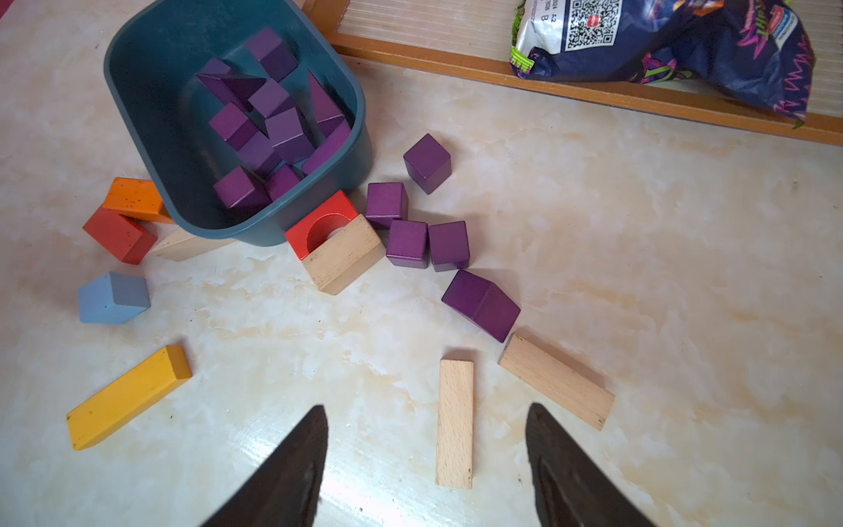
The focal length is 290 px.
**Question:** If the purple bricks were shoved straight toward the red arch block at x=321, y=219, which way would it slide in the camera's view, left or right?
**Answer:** left

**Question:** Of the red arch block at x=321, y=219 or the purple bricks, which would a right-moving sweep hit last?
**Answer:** the purple bricks

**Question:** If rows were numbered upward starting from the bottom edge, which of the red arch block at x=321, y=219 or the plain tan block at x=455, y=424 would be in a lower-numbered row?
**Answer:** the plain tan block

